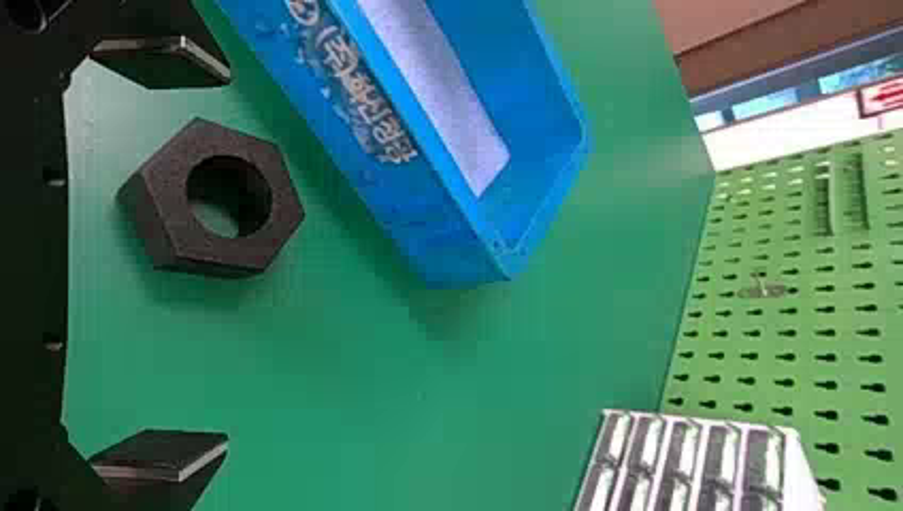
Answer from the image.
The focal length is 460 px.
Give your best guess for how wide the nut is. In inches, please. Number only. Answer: 3.6
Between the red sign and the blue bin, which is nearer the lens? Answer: blue bin
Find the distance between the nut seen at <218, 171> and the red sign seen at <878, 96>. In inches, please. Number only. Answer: 65.3
